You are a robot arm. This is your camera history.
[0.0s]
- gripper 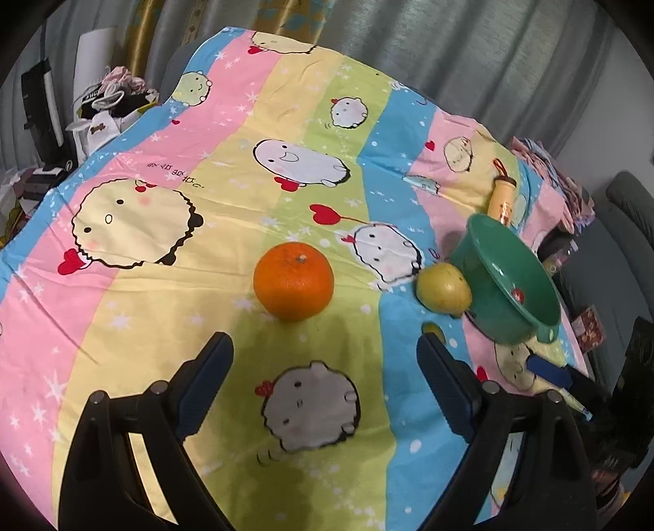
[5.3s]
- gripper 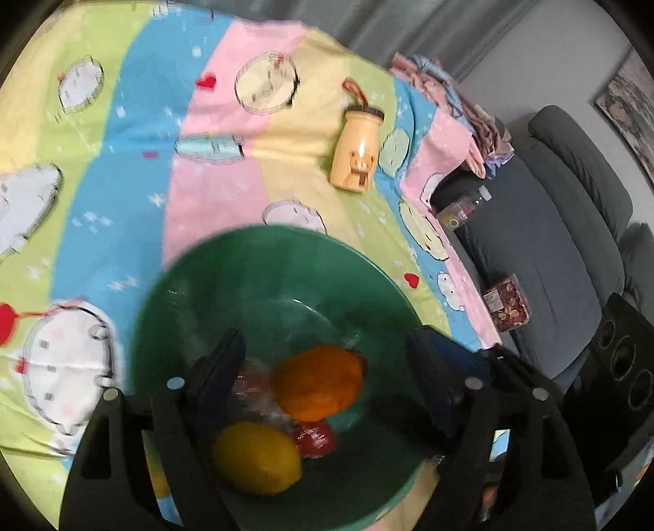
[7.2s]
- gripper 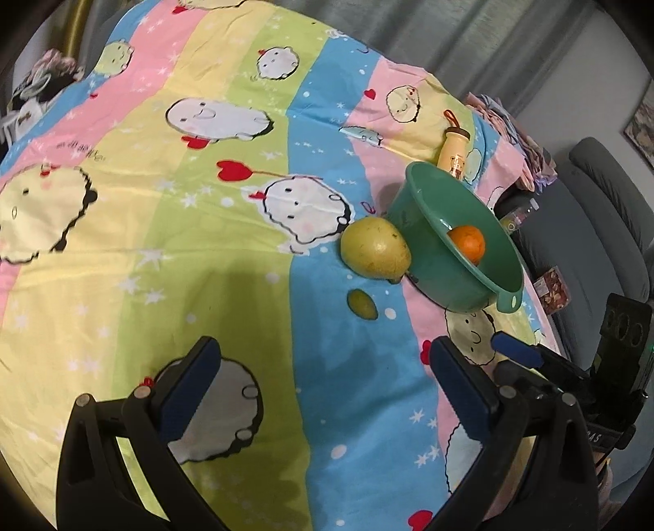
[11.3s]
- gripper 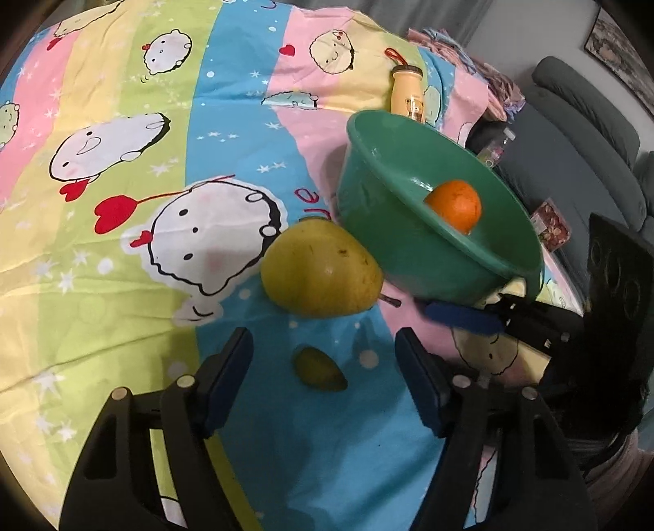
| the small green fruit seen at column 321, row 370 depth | 12 cm |
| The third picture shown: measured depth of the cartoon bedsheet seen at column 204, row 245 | 18 cm |
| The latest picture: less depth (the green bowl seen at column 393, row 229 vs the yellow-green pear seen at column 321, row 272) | The yellow-green pear |
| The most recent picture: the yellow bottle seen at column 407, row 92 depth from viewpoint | 37 cm |
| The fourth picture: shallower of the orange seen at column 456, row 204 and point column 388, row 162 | The orange seen at column 456, row 204 |
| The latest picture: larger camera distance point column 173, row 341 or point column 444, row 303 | Point column 444, row 303 |
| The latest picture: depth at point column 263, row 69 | 30 cm |
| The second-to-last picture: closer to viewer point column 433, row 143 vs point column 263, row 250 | Point column 263, row 250 |
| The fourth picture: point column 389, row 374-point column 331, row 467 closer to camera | Point column 331, row 467 |
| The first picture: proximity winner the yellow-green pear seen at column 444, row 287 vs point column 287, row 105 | The yellow-green pear seen at column 444, row 287 |
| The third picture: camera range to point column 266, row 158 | 28 cm |
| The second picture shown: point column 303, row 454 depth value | 15 cm |
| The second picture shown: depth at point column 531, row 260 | 51 cm |
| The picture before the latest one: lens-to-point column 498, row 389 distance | 6 cm |
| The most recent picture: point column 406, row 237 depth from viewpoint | 14 cm |
